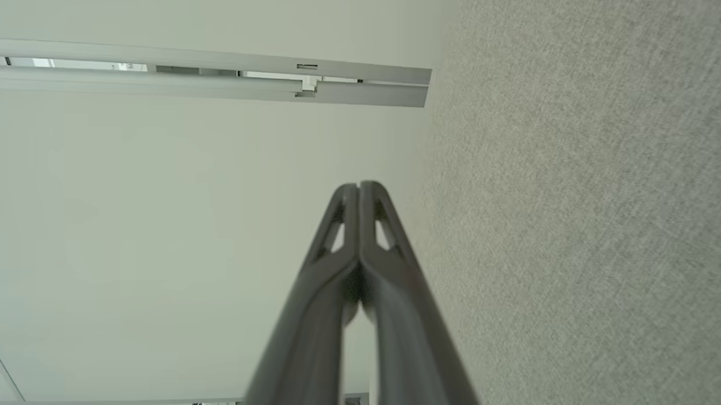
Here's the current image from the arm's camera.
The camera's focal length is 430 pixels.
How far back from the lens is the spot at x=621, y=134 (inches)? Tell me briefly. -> About 7 inches.
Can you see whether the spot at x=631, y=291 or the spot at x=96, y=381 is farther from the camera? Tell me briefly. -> The more distant is the spot at x=96, y=381.
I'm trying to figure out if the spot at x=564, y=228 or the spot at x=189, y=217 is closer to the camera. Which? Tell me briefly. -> It looks like the spot at x=564, y=228 is nearer.
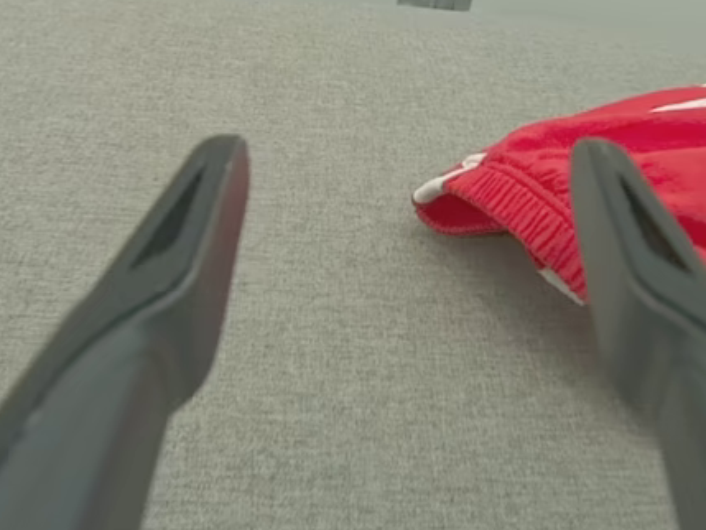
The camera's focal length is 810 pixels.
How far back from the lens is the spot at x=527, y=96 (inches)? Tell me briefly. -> About 15 inches.
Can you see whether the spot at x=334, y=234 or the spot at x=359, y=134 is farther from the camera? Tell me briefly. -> The more distant is the spot at x=359, y=134.
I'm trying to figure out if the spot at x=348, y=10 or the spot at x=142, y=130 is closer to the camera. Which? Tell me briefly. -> It looks like the spot at x=142, y=130 is nearer.
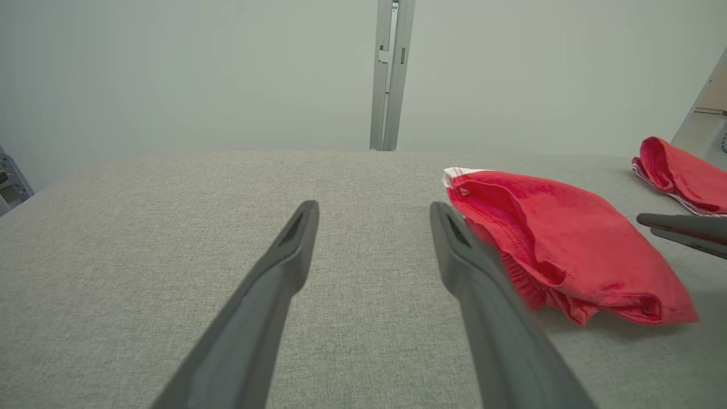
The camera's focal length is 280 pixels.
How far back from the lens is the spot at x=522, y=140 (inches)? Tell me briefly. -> About 32 inches.
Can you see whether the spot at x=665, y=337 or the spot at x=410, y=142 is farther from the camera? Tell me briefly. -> The more distant is the spot at x=410, y=142.
